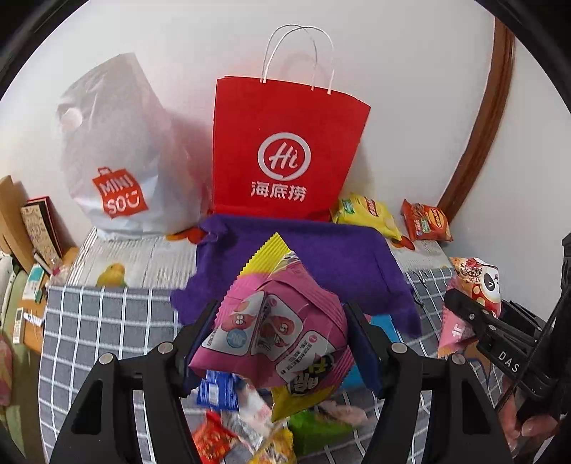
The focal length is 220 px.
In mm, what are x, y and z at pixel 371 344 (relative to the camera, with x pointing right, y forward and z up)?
(34, 74, -37)

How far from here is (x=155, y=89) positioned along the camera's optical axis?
28.5 cm

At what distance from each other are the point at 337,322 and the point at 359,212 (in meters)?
0.408

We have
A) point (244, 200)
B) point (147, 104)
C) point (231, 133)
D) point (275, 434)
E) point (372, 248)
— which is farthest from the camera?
point (372, 248)

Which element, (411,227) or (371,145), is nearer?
(371,145)

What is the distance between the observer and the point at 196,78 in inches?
11.52

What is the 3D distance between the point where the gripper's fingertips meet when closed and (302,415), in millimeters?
167

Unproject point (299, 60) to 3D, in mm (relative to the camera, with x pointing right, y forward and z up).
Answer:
(33, 297, 349)

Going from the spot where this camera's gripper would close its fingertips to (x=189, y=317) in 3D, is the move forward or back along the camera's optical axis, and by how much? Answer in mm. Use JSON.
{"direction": "forward", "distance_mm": 112}

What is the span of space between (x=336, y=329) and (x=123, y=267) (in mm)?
366

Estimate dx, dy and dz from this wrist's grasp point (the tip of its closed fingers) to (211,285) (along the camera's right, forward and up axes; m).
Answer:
(-0.095, 0.150, -0.014)

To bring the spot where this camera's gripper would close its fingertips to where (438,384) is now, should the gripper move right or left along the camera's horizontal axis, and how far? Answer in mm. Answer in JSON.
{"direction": "right", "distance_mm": 59}

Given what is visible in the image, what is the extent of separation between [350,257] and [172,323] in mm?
327

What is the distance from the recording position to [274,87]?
0.791ft

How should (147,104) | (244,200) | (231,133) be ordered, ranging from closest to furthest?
(147,104), (231,133), (244,200)

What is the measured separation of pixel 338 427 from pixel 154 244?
396mm

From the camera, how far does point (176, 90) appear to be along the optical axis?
0.982 ft

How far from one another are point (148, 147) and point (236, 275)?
9.14 inches

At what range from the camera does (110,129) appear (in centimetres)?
18.3

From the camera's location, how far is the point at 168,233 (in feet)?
1.215

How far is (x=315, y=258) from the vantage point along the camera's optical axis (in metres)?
0.392

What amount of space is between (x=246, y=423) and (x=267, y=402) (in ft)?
0.139

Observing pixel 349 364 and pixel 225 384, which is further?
pixel 225 384

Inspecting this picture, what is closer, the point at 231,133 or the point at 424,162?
the point at 231,133

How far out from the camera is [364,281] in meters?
0.371

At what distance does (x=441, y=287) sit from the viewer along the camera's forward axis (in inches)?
15.63

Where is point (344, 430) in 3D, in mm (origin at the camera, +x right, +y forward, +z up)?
(67, 168, -195)
